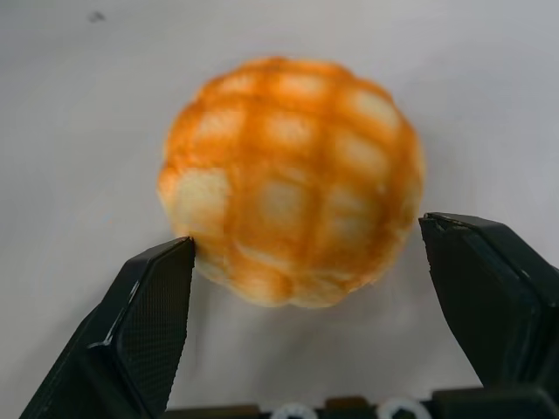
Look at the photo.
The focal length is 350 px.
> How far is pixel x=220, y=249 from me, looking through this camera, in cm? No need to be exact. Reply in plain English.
Estimated at 9 cm.
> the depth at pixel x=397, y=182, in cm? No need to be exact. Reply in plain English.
I'd estimate 9 cm.
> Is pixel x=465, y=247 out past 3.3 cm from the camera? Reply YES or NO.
YES
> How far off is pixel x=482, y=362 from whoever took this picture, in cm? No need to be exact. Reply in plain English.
Its depth is about 7 cm.
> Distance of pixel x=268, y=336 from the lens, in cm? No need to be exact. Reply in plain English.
The depth is 10 cm.
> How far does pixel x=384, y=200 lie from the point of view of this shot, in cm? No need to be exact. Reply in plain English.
The depth is 9 cm.
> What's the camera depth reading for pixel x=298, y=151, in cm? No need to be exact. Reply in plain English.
9 cm or so.
